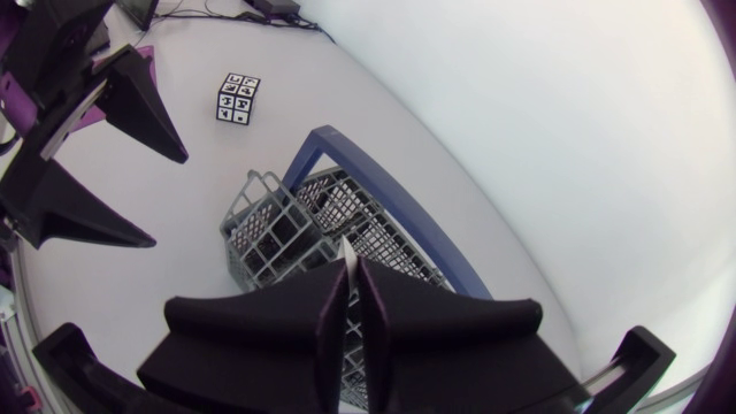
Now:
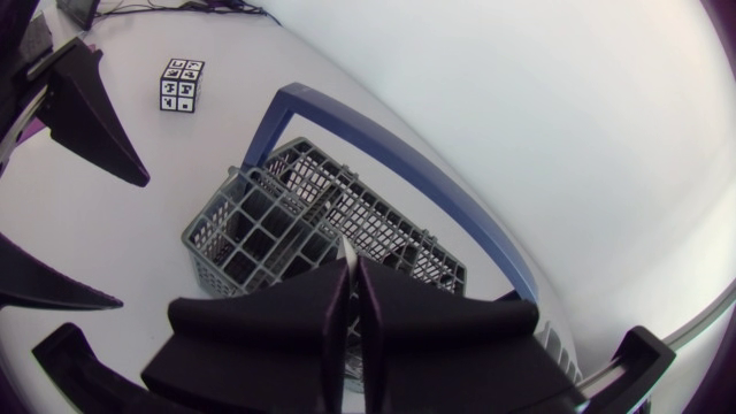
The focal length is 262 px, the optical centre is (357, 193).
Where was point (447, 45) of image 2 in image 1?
[490, 77]
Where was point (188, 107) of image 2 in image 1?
[242, 120]
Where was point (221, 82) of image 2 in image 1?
[275, 97]
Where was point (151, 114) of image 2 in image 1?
[207, 122]
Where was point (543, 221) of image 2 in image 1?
[567, 257]
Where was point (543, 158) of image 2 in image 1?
[573, 195]
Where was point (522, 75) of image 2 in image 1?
[559, 111]
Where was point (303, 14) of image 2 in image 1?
[355, 34]
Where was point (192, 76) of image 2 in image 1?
[248, 93]
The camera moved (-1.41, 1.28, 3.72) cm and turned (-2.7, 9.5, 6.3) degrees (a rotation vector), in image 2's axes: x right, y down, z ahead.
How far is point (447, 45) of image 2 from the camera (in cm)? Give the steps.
In image 1: (490, 77)
Lens distortion: too large to triangulate
Estimated depth ~ 48.3 cm
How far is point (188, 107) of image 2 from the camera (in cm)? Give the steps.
In image 1: (242, 120)
Lens distortion: too large to triangulate
Estimated depth ~ 31.9 cm
